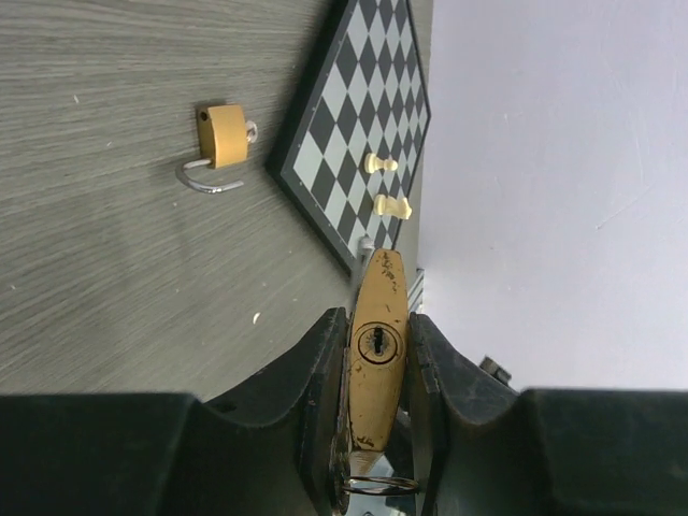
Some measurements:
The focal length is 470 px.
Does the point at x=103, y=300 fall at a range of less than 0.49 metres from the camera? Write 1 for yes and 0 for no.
1
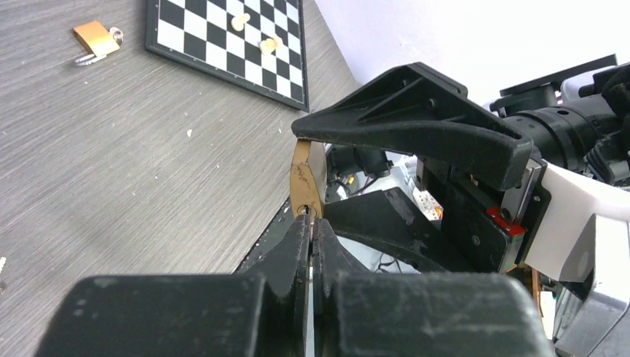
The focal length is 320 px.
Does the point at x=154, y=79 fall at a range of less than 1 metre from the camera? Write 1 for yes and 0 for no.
1
